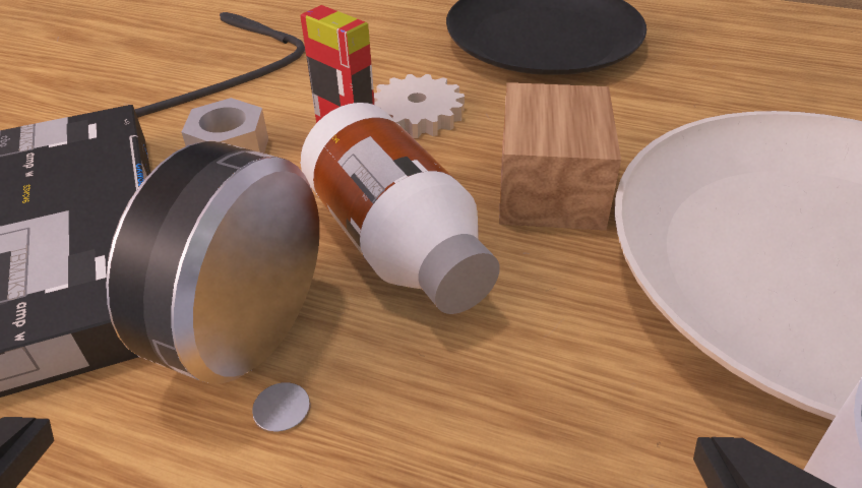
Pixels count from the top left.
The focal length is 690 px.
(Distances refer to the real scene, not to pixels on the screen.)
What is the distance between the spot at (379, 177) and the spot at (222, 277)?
8 centimetres.
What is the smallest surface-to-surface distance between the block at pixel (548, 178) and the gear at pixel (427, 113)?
3 centimetres.
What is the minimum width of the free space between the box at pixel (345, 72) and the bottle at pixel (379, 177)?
2 centimetres.
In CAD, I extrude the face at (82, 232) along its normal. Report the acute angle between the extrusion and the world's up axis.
0 deg.
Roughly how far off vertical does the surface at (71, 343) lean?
0 deg.
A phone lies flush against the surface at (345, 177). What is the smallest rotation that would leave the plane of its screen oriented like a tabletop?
49 deg.
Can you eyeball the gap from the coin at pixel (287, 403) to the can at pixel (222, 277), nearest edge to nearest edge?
1 centimetre.
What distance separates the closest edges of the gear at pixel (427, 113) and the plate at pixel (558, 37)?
3 centimetres.
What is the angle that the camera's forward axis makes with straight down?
47 deg.
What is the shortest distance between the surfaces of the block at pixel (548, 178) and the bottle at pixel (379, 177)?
2 centimetres.
